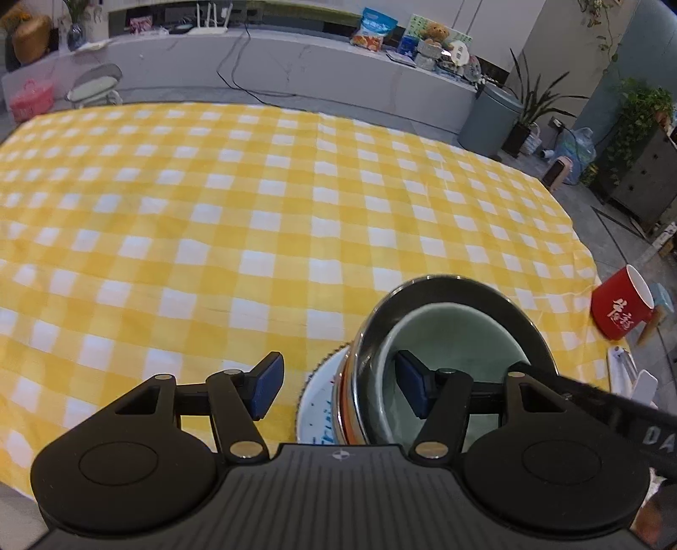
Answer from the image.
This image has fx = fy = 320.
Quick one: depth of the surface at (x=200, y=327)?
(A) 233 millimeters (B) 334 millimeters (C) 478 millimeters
(A) 233 millimeters
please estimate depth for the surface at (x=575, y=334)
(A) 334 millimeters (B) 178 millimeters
(A) 334 millimeters
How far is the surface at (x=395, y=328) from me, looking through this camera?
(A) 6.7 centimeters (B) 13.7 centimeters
(B) 13.7 centimeters
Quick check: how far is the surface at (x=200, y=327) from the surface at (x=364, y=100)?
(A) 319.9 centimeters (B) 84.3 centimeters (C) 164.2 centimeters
(C) 164.2 centimeters
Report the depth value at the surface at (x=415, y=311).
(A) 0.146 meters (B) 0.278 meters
(A) 0.146 meters
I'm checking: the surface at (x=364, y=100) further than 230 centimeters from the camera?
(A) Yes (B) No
(B) No
